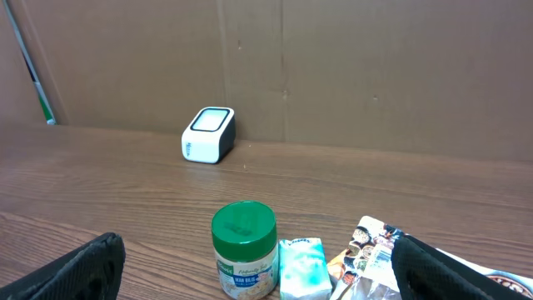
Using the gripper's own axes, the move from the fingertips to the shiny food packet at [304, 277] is 40 millimeters right, 159 millimeters down and 121 millimeters forward.
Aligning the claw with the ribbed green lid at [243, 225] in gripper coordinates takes 21 millimeters left and 106 millimeters down.
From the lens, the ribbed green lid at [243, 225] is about 263 millimeters away.
